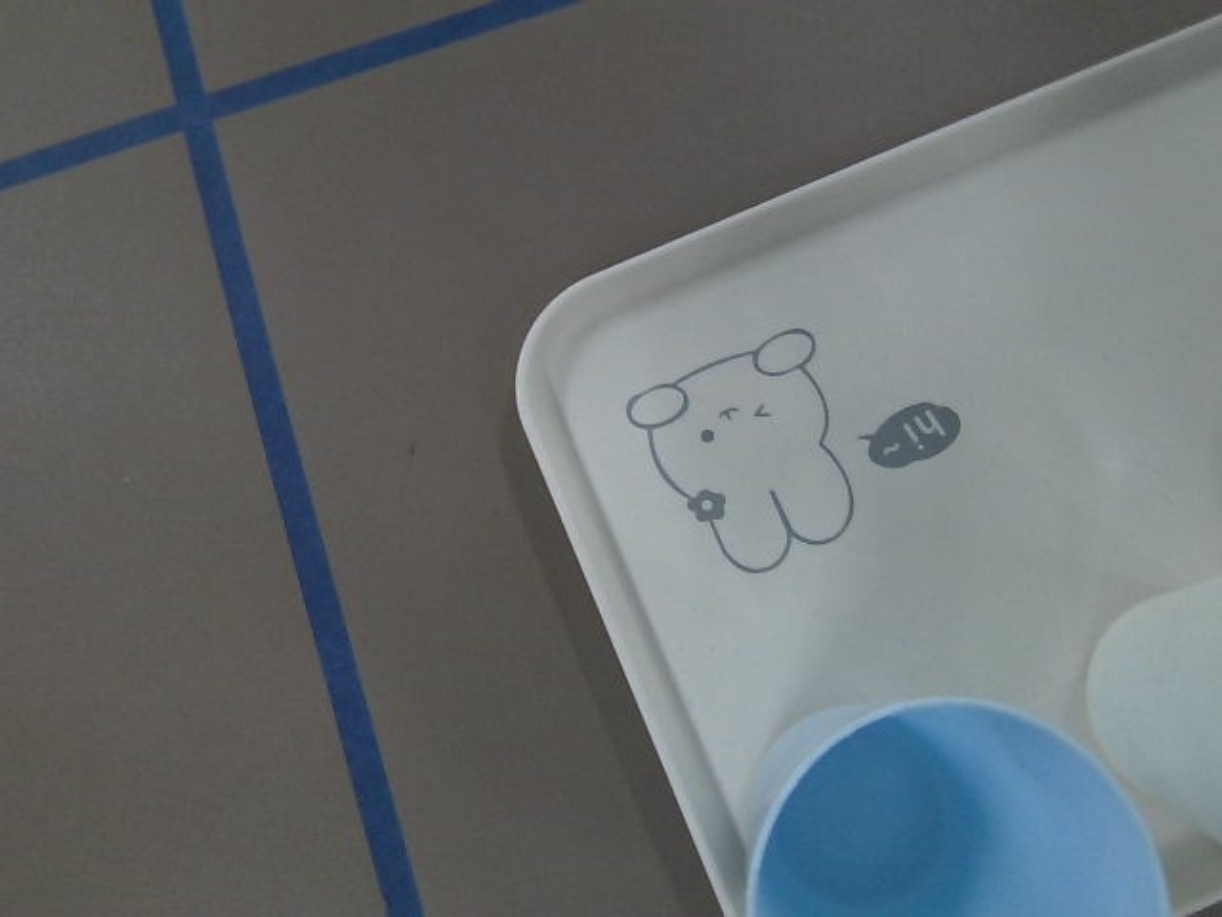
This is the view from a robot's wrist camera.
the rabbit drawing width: 49 millimetres
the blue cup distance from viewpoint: 235 millimetres
